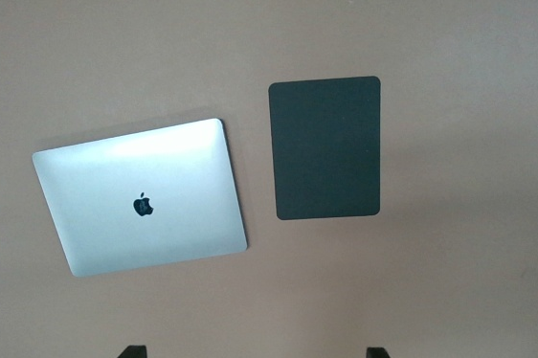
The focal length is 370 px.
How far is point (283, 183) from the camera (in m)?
0.583
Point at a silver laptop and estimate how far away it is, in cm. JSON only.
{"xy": [145, 198], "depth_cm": 58.6}
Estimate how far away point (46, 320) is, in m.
0.659
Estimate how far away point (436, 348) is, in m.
0.656
